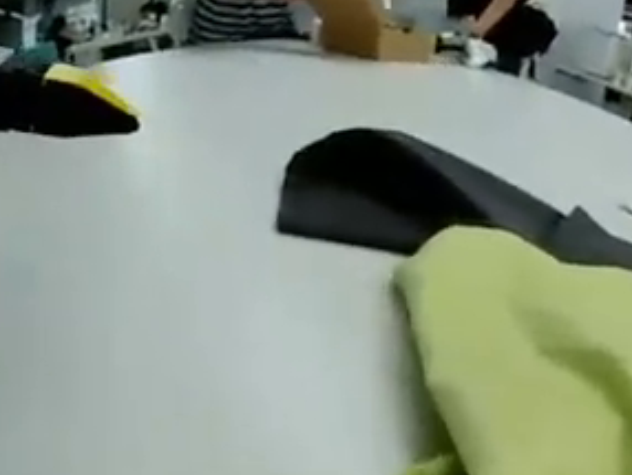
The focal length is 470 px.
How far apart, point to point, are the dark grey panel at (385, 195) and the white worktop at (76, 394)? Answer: 21.3 cm.
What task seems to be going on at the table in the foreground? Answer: handling or folding fabric
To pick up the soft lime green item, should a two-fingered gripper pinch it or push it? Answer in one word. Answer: Pinch
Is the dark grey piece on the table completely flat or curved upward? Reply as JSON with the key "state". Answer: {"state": "curved upward"}
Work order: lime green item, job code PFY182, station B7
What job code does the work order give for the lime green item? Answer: PFY182
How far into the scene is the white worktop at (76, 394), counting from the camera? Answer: 16.5 cm.
